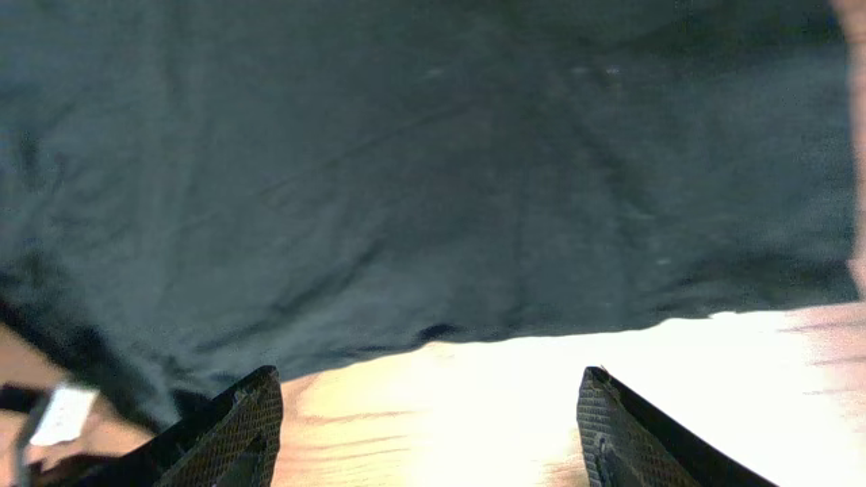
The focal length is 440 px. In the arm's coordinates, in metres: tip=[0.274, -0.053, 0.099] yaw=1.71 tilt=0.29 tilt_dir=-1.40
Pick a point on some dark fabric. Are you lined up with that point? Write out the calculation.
Dark fabric: pixel (326, 183)
Going straight down, the gripper lands at: (503, 216)
Offset right in the image ≈ -0.087 m
Offset up in the image ≈ 0.006 m
Image right, in the arm's axes = (cos(yaw), sin(yaw)) = (cos(1.71), sin(1.71)) = (-0.139, 0.990)
Image up, in the arm's axes = (-sin(yaw), cos(yaw)) = (-0.990, -0.139)
Move = offset right · image right + offset up · image up = -0.087 · (-0.139, 0.990) + 0.006 · (-0.990, -0.139) = (0.006, -0.087) m
New position = tip + move = (0.274, -0.053) + (0.006, -0.087) = (0.280, -0.140) m
Distance to move = √(0.006² + (-0.087)²) = 0.087 m
Lined up (within 0.02 m)? 0.087 ≥ 0.02, so no
